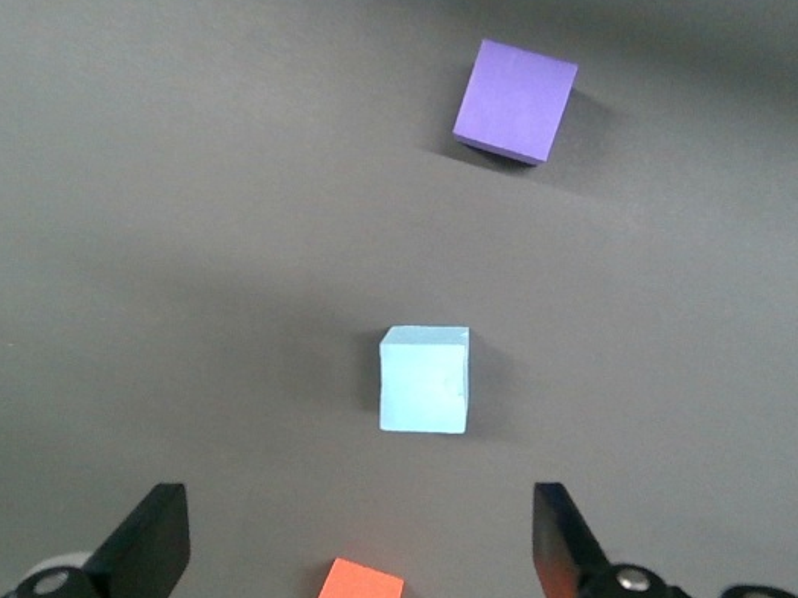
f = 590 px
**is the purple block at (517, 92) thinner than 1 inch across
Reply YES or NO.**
NO

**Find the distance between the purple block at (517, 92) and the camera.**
14.3 inches

